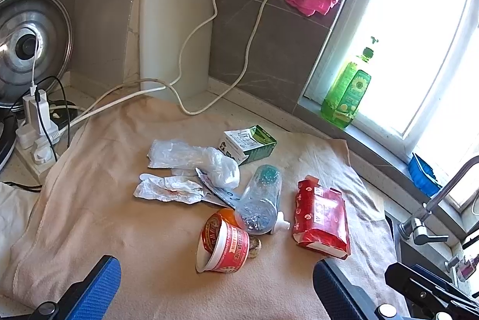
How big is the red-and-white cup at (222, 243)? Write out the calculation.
True span ≈ 6.0 cm
Opposite edges: (220, 271), (225, 220)
Span in the image = √((225 - 220)² + (271 - 220)²) = 51 px
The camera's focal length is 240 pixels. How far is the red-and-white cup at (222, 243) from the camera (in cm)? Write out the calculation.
Distance = focal length × true span / span in the image = 240 × 6.0 / 51 = 28.2 cm
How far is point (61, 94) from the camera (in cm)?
51.3
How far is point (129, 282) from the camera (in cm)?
25.4
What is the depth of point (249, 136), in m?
0.477
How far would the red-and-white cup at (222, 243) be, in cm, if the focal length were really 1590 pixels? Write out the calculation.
Distance = focal length × true span / span in the image = 1590 × 6.0 / 51 = 187.1 cm
